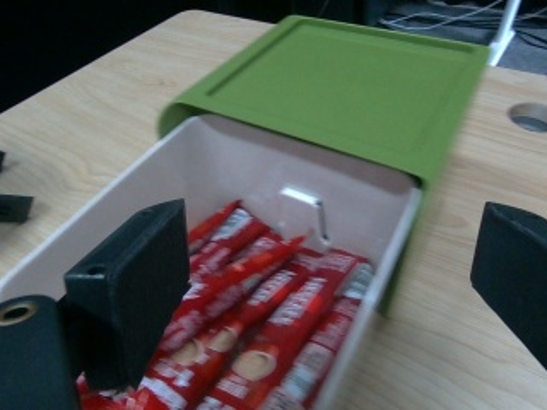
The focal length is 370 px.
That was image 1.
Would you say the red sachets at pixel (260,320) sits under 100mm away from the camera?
No
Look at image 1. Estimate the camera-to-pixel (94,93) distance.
Approximately 483mm
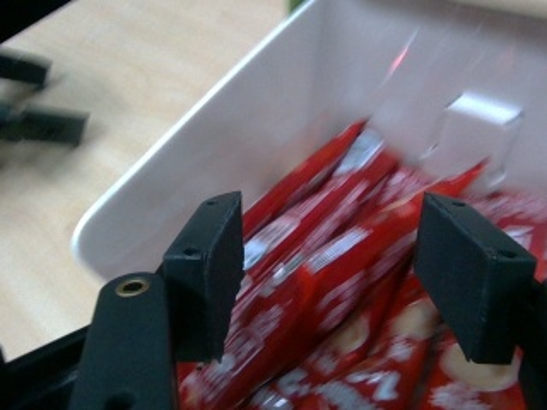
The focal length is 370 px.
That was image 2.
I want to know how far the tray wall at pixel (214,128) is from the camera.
Approximately 116mm
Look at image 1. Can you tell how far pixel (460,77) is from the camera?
Approximately 189mm
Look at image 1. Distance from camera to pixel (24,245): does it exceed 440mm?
No
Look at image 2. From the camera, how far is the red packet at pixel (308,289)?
Approximately 108mm
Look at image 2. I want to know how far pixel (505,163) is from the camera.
Approximately 150mm
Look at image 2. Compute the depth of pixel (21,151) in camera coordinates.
Approximately 288mm
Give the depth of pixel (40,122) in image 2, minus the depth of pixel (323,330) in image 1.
79mm
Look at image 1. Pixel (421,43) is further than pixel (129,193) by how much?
Approximately 33mm
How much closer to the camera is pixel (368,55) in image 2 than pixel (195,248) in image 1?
74mm
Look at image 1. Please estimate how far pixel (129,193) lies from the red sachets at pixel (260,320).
Approximately 91mm
